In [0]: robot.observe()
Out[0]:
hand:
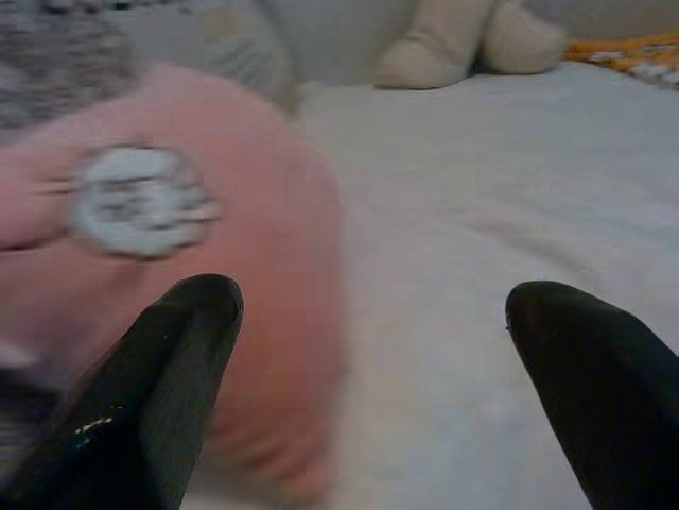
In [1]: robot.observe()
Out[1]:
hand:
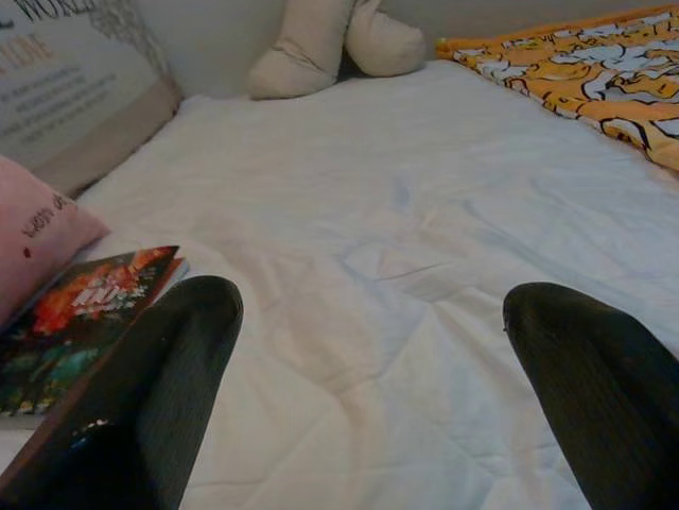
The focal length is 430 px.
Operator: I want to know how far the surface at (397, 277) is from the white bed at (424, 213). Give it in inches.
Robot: 5.1
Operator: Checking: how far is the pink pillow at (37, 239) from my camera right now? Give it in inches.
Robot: 17.3
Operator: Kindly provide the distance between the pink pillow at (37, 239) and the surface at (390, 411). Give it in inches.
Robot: 15.6
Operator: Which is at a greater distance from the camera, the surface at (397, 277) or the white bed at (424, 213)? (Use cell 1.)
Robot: white bed at (424, 213)
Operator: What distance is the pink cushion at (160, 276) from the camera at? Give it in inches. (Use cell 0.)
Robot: 8.1
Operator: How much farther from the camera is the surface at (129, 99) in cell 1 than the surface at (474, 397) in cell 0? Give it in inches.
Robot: 25.7
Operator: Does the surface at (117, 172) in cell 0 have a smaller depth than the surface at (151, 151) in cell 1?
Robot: yes
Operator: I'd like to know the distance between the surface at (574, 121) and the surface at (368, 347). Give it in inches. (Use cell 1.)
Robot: 21.5
